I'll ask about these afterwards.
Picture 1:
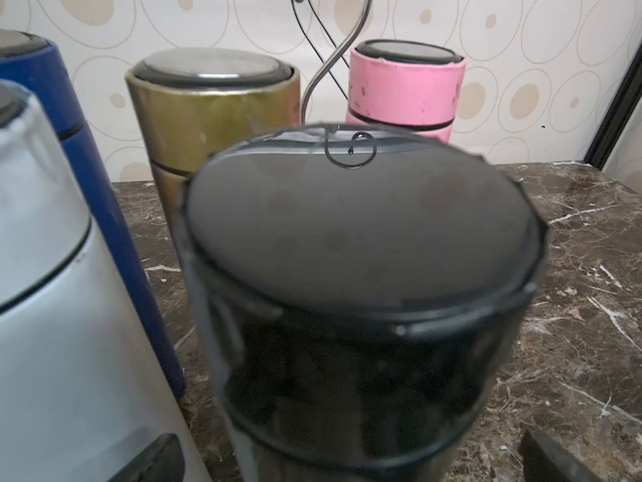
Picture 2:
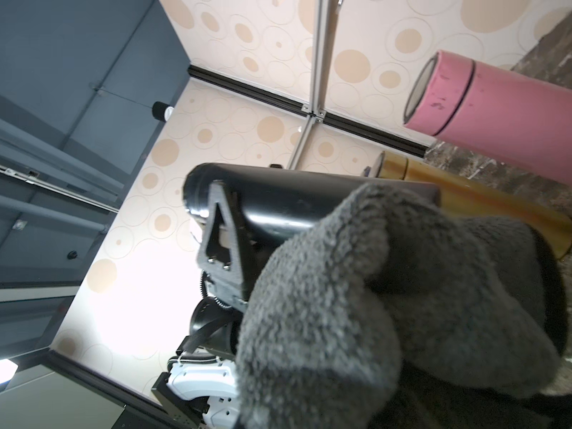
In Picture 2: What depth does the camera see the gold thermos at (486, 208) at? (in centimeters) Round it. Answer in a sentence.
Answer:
The distance between the lens and the gold thermos at (486, 208) is 27 cm.
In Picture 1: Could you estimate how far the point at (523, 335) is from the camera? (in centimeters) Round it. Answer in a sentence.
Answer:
The camera is separated from the point at (523, 335) by 31 cm.
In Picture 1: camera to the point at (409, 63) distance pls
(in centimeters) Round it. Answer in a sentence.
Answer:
The range from the camera to the point at (409, 63) is 16 cm.
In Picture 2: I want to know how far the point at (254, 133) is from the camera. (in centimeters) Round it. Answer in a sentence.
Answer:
The distance from the camera to the point at (254, 133) is 90 cm.
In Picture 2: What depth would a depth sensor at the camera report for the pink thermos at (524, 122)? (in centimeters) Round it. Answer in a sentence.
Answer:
Along the camera's viewing axis, the pink thermos at (524, 122) is 19 cm out.
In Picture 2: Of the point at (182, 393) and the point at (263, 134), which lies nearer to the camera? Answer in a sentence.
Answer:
Of the point at (182, 393) and the point at (263, 134), nearest the camera position is the point at (182, 393).
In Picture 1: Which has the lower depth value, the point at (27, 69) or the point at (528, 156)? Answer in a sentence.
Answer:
Comparing the point at (27, 69) with the point at (528, 156), the nearer to the camera is the point at (27, 69).
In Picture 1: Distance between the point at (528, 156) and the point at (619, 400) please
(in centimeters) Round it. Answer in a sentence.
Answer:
Measured in 3D, the distance from the point at (528, 156) to the point at (619, 400) is 53 cm.
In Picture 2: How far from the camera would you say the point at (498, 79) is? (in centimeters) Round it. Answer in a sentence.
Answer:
The depth of the point at (498, 79) is 19 cm.
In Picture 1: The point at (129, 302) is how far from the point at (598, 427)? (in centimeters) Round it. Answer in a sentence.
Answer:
The point at (129, 302) lies at a distance from the point at (598, 427) of about 33 cm.
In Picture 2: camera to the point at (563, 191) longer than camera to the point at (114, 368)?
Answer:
no
